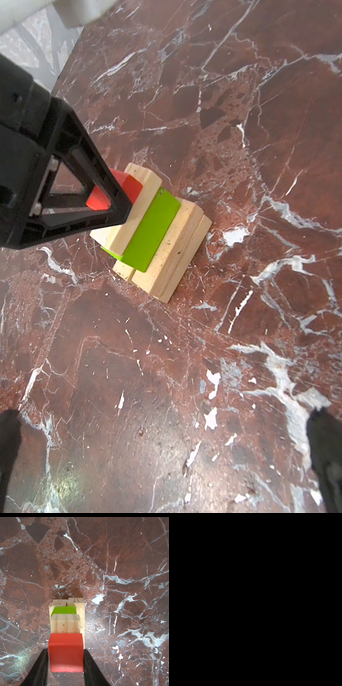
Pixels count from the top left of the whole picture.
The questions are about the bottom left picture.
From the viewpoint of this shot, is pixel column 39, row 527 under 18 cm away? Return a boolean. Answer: True
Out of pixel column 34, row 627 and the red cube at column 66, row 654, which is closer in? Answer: The red cube at column 66, row 654
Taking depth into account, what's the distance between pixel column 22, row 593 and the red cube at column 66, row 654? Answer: 12 cm
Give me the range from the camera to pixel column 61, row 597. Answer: 16 cm
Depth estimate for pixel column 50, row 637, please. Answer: 8 cm
